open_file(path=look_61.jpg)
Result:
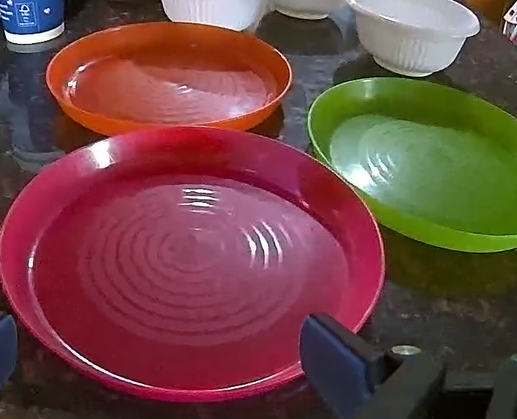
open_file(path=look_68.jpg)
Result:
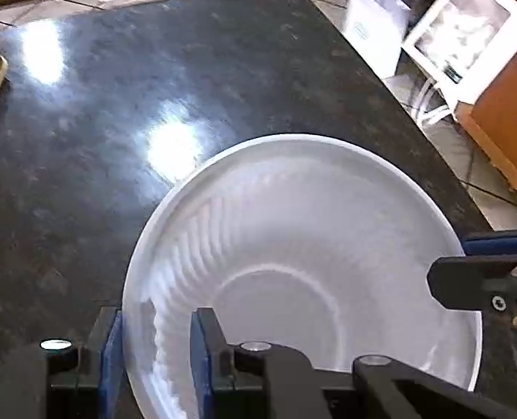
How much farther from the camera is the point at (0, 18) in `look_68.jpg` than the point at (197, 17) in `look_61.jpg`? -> 1887 millimeters
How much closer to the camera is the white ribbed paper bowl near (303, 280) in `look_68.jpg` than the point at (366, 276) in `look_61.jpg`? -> 59 millimeters
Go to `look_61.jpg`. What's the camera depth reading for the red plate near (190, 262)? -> 287 millimeters
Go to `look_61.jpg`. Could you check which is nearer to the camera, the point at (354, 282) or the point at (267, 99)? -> the point at (354, 282)
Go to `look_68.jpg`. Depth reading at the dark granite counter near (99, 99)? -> 527 millimeters
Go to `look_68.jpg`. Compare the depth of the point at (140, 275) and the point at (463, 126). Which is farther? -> the point at (463, 126)
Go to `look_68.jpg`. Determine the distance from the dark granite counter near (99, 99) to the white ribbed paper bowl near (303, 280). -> 385 millimeters
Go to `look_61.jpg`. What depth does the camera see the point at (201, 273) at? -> 282 millimeters
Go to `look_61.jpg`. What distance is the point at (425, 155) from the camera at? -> 397 millimeters
